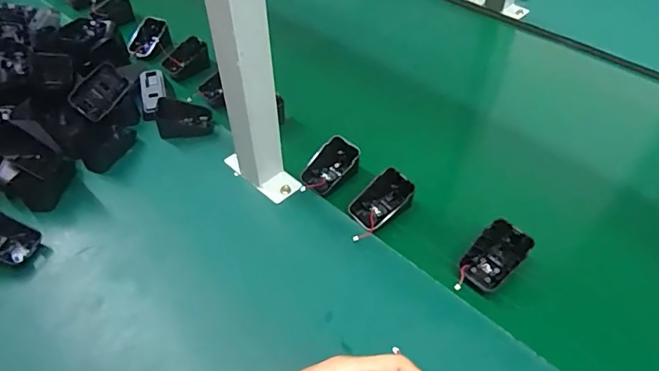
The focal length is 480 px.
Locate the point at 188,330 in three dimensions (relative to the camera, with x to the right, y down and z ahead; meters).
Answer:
(-0.131, 0.136, 0.444)

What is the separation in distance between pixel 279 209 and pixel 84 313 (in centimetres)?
21.7

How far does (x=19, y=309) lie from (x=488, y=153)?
72.7cm

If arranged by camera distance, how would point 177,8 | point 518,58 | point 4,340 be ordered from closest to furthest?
point 4,340
point 518,58
point 177,8

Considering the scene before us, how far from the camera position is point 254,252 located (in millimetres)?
497

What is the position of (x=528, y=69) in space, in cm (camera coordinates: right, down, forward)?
(33.4, -19.5, 80.3)

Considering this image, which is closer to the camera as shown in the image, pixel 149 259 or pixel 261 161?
pixel 149 259

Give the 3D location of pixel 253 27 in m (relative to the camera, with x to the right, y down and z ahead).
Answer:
(-0.078, -0.163, 0.488)

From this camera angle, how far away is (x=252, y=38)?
0.49 m

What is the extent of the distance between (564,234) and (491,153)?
188mm

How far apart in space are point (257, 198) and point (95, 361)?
0.740 ft

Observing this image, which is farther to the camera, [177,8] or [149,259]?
[177,8]

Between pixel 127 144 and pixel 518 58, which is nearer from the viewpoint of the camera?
pixel 127 144

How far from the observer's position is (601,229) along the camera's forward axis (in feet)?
2.64

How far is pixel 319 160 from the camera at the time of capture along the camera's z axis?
57.0cm

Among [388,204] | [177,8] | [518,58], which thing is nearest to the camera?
[388,204]

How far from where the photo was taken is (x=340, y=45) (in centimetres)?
86.2

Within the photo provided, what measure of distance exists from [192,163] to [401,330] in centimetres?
31.8

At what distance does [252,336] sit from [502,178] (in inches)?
23.12

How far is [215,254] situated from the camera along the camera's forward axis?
1.622ft

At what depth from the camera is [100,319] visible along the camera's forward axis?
44.2 centimetres

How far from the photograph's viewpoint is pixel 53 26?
61.9 centimetres

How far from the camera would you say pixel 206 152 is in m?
0.60
